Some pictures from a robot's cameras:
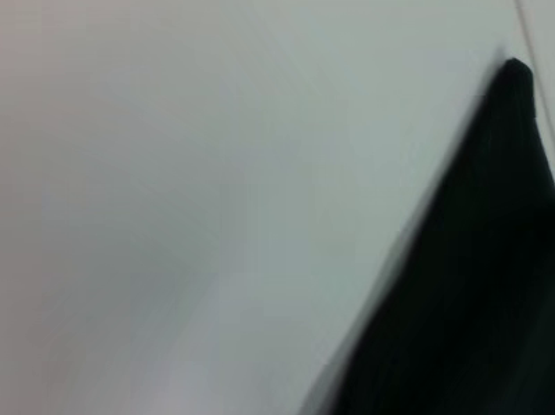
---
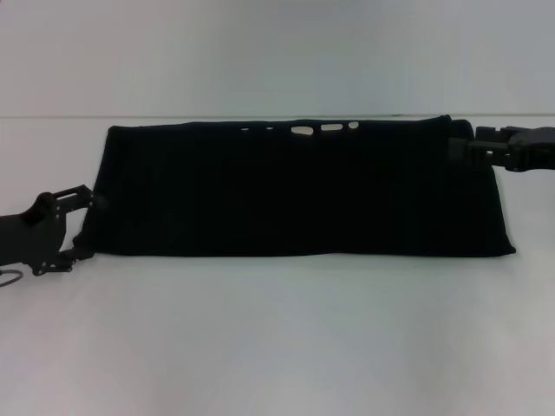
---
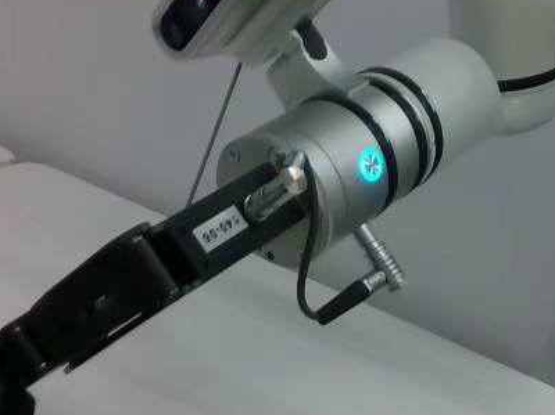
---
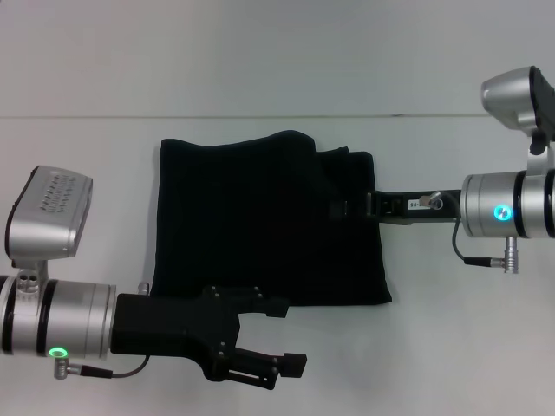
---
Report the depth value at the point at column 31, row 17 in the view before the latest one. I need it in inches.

33.2

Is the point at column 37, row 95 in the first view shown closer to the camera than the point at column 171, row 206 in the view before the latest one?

Yes

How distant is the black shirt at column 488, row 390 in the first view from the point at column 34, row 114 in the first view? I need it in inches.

5.9

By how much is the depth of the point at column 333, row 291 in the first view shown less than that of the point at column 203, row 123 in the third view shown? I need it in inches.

24.3

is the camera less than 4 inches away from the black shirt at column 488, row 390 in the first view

No

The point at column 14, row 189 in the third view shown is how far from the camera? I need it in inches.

29.8

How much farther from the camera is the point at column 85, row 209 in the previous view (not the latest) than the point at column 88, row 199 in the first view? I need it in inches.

24.2

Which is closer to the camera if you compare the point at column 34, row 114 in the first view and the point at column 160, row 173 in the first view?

point at column 34, row 114 in the first view

